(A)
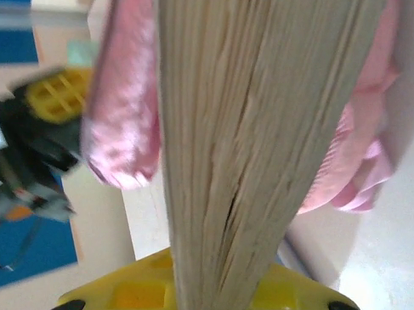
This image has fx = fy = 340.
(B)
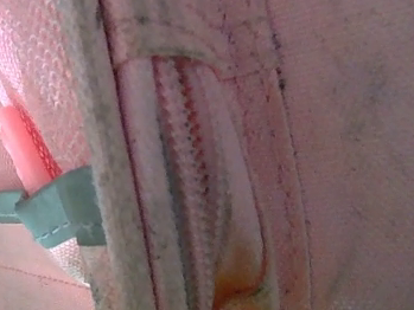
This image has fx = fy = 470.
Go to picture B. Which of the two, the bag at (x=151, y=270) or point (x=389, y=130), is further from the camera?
Point (x=389, y=130), by depth.
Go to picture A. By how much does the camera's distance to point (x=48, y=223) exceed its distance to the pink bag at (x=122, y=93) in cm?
Close to 59.8 centimeters.
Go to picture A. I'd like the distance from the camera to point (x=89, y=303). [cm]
Close to 6.3 centimeters.
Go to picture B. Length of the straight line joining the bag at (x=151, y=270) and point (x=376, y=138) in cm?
About 5.1 centimeters apart.
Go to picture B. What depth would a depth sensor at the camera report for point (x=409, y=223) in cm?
It's roughly 9.1 centimeters from the lens.
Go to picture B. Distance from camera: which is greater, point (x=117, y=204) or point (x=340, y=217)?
The more distant is point (x=340, y=217).
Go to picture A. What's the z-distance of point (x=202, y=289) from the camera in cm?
Approximately 6.1 centimeters.
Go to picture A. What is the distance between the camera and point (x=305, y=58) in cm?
Roughly 5.2 centimeters.
